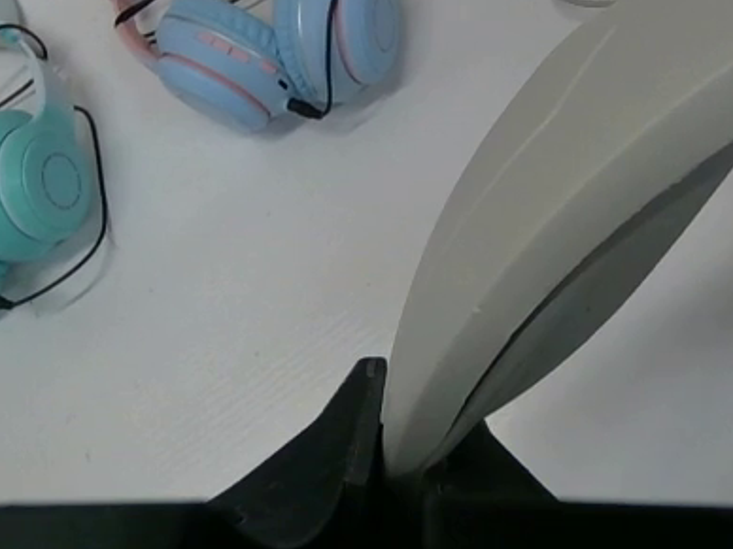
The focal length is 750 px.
Which one is deeper in the image, the surface at (567, 299) or the surface at (293, 142)? The surface at (293, 142)
What's the range from the camera to the surface at (329, 478) in inches? Roughly is fine. ~3 inches
What distance is there between the surface at (329, 478) and the surface at (191, 253) in inches? Roughly is fine. ~16 inches
How far into the scene is the surface at (191, 253), counting from the camera in inches? Roughly is fine. ~19 inches
How far does the camera sit from the surface at (6, 442) in inches? Roughly is fine. ~19 inches
Who's closer to the camera, the surface at (163, 221) or the surface at (626, 153)? The surface at (626, 153)
What's the 3D distance the surface at (293, 142) to the surface at (567, 299) in inches? Roughly is fine. ~16 inches
